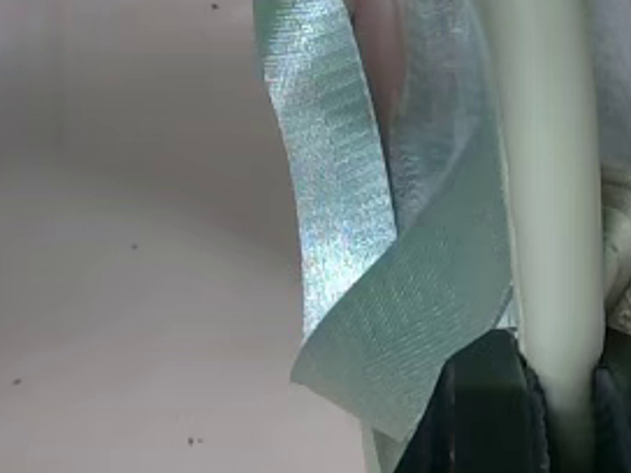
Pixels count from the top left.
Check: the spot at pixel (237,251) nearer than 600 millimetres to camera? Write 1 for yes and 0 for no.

1

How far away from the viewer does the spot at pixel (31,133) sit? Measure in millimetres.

Roughly 301 millimetres.

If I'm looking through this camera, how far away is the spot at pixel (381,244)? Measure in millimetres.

I'd estimate 169 millimetres.

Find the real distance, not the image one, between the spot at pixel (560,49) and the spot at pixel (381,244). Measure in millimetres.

I get 88 millimetres.

